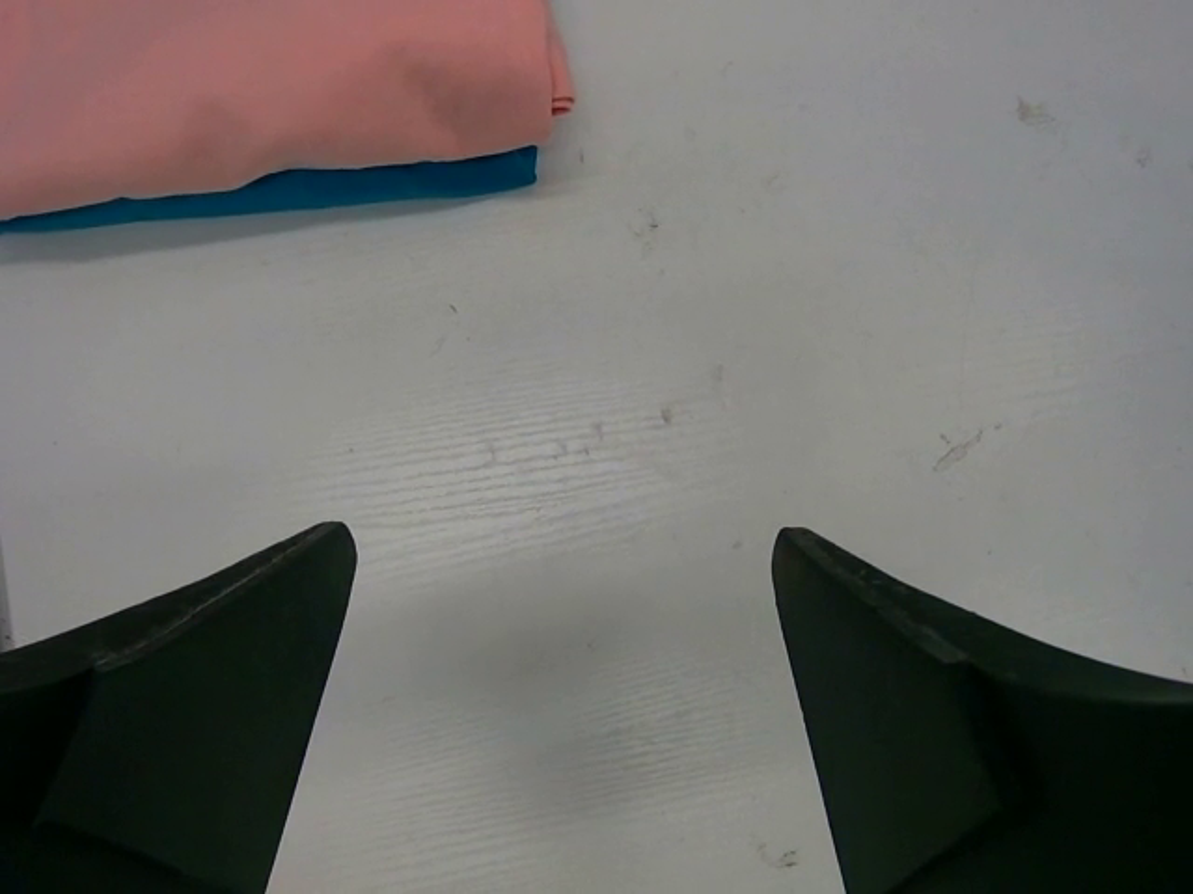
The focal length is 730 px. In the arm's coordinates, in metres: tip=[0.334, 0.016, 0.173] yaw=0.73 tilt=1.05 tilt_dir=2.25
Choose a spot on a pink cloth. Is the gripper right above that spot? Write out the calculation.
Pink cloth: pixel (131, 97)
Going straight down, the gripper lands at: (544, 561)
Offset right in the image ~ -0.147 m
Offset up in the image ~ 0.154 m
Image right, in the arm's axes = (cos(yaw), sin(yaw)) = (cos(0.73), sin(0.73)) = (0.745, 0.667)
Image up, in the arm's axes = (-sin(yaw), cos(yaw)) = (-0.667, 0.745)
Move = offset right * image right + offset up * image up = -0.147 * (0.745, 0.667) + 0.154 * (-0.667, 0.745) = (-0.212, 0.017) m
Target = tip + move = (0.334, 0.016) + (-0.212, 0.017) = (0.122, 0.033) m
Distance to move = sqrt((-0.212)**2 + 0.017**2) = 0.213 m
Lined up (within 0.02 m)? 0.213 >= 0.02, so no
